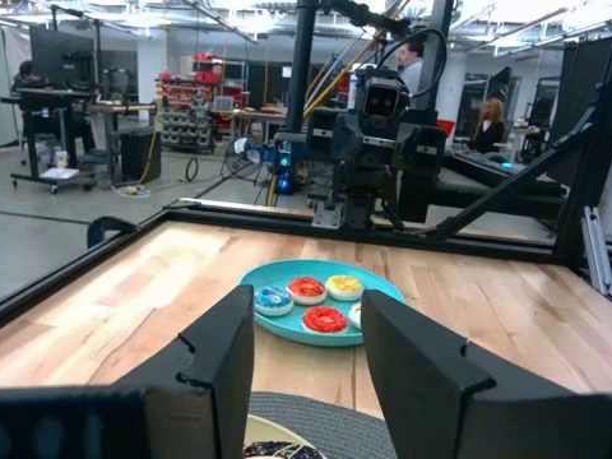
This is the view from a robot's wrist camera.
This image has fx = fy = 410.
The spot at pixel (334, 365) nearer to the lens than the spot at pixel (42, 139)? Answer in JSON. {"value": true}
How far back from the lens is the spot at pixel (89, 74)? (in feet) Answer in JSON. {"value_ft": 11.6}
What's the as-the-crow-flies distance from the spot at pixel (51, 194) to the spot at pixel (50, 82)? (in feet) Answer in JSON. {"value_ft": 3.1}
Compute the depth of the spot at pixel (51, 194) in camera coordinates. (in feet) Answer in JSON. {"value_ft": 10.8}
I'm trying to figure out if the spot at pixel (50, 82) or the spot at pixel (584, 231) is closer to the camera. Which? Answer in JSON. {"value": "spot at pixel (584, 231)"}
Is distance camera to the spot at pixel (137, 313) smaller than 3 feet? Answer in JSON. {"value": true}
Distance between the spot at pixel (137, 313) and the spot at pixel (584, 231) please
(in feet) Answer in JSON. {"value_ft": 2.2}
